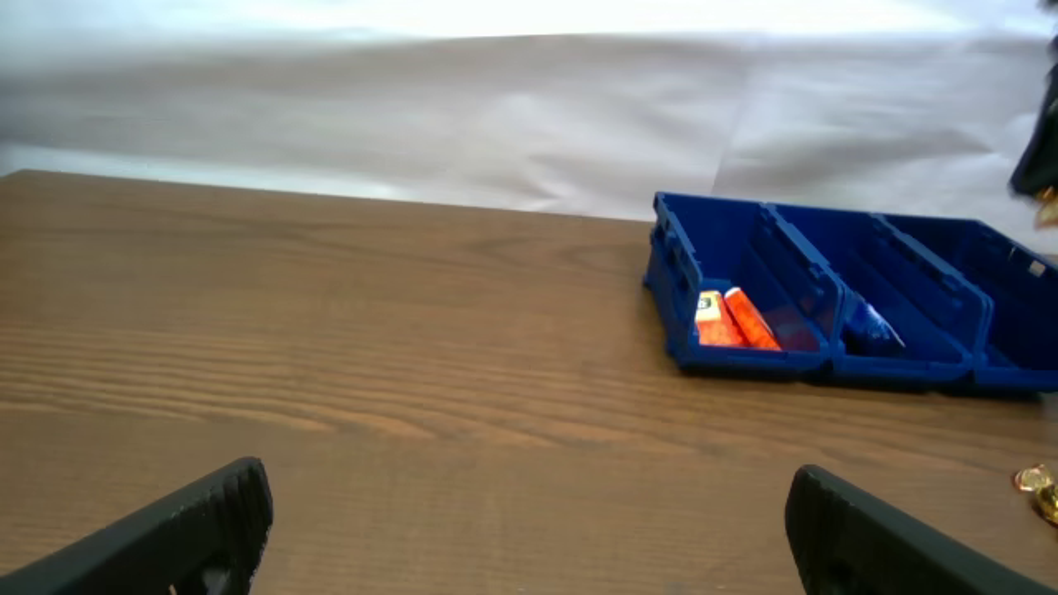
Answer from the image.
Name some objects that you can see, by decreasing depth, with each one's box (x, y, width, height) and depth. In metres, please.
blue plastic bin: [645, 193, 198, 182], 0.495 m
blue plastic bin: [884, 215, 174, 177], 0.424 m
blue snack package: [841, 293, 65, 64], 0.403 m
orange snack package: [694, 291, 53, 56], 0.395 m
orange snack package: [724, 288, 56, 62], 0.390 m
blue plastic bin: [775, 205, 217, 180], 0.384 m

